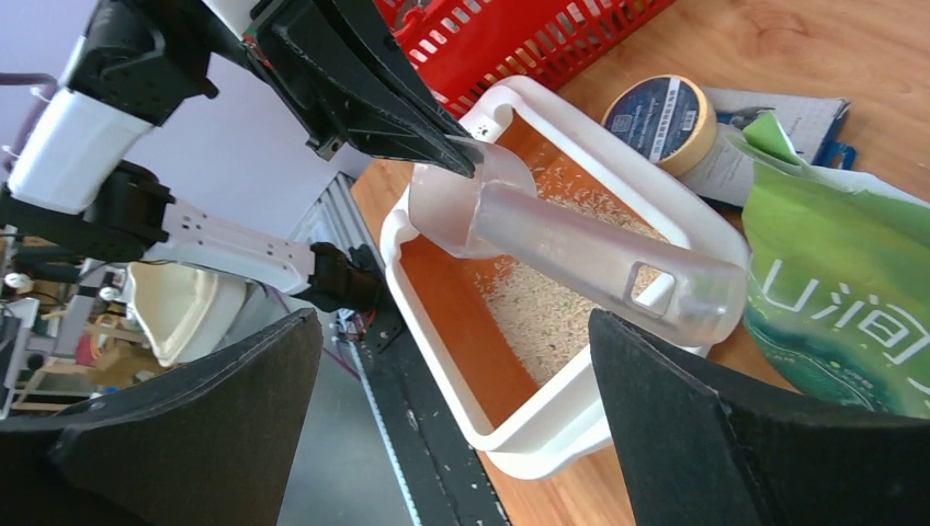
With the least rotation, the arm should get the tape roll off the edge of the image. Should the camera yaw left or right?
left
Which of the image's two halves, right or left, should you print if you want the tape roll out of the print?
left
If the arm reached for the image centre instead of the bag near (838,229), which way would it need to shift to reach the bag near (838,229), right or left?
right
